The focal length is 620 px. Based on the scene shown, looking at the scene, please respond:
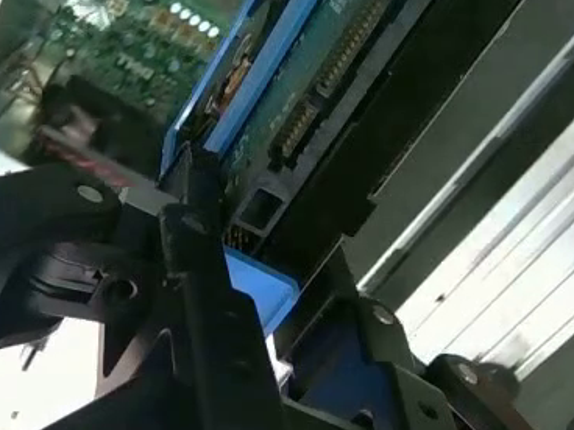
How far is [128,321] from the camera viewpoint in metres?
0.110

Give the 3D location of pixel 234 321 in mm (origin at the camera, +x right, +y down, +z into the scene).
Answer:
(-8, 16, 93)

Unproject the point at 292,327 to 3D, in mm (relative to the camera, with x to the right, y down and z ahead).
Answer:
(1, 25, 139)

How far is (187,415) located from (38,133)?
0.272 m

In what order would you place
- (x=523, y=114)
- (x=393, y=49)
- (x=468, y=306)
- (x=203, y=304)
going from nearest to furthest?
1. (x=203, y=304)
2. (x=393, y=49)
3. (x=523, y=114)
4. (x=468, y=306)

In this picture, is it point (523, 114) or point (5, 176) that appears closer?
point (5, 176)

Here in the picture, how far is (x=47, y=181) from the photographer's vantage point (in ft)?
0.349

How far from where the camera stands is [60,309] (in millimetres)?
104

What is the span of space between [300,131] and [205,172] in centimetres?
3.0

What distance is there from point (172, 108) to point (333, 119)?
347 millimetres

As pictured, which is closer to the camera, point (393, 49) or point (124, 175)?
point (393, 49)

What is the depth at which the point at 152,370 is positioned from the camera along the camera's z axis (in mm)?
91

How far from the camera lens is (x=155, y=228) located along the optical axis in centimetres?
11.9

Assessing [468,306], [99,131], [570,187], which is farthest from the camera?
[468,306]

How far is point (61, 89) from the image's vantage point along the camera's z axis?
360 millimetres

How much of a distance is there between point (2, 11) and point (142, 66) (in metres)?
0.148

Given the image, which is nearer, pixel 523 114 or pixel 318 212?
pixel 318 212

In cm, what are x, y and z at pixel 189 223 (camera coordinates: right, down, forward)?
(-1.9, 0.2, 11.7)

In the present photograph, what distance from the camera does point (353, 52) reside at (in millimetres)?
120

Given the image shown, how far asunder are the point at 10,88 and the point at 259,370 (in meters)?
0.352

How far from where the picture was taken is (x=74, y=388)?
58.8 cm

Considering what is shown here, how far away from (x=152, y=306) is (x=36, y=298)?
0.068ft

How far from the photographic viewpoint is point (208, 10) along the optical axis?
423mm
